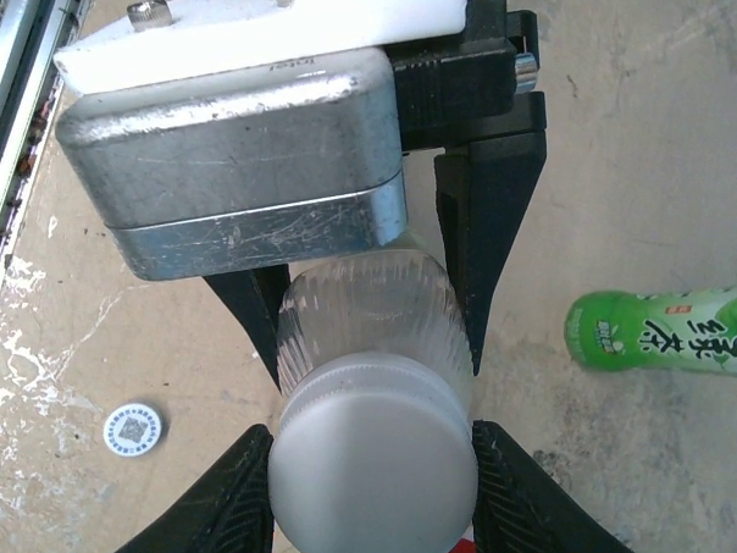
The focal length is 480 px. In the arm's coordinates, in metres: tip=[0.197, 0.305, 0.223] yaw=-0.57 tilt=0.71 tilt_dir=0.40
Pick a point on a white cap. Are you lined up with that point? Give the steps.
White cap: at (373, 470)
Where the gripper would land, going straight down: (374, 448)
Error right in the image ≈ -0.006 m
Error up in the image ≈ 0.001 m
Image right, in the arm's axes = (cos(yaw), sin(yaw)) = (cos(-0.57), sin(-0.57)) = (0.842, -0.540)
Image up, in the arm's axes = (-sin(yaw), cos(yaw)) = (0.540, 0.842)
Move = error right · image right + error up · image up = -0.006 · (0.842, -0.540) + 0.001 · (0.540, 0.842) = (-0.005, 0.004) m
New position = tip + move = (0.197, 0.305) + (-0.005, 0.004) = (0.192, 0.309) m
Length of the move = √((-0.005)² + 0.004²) = 0.006 m
Lined up (within 0.02 m)? 0.006 < 0.02, so yes
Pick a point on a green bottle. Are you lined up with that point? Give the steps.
Green bottle: at (702, 331)
Where the gripper would land, going straight down: (374, 448)
Error right in the image ≈ 0.281 m
Error up in the image ≈ 0.020 m
Image right, in the arm's axes = (cos(yaw), sin(yaw)) = (cos(-0.57), sin(-0.57)) = (0.842, -0.540)
Image up, in the arm's axes = (-sin(yaw), cos(yaw)) = (0.540, 0.842)
Move = error right · image right + error up · image up = 0.281 · (0.842, -0.540) + 0.020 · (0.540, 0.842) = (0.247, -0.135) m
New position = tip + move = (0.197, 0.305) + (0.247, -0.135) = (0.444, 0.170) m
Length of the move = √(0.247² + (-0.135)²) = 0.281 m
Lined up (within 0.02 m)? 0.281 ≥ 0.02, so no
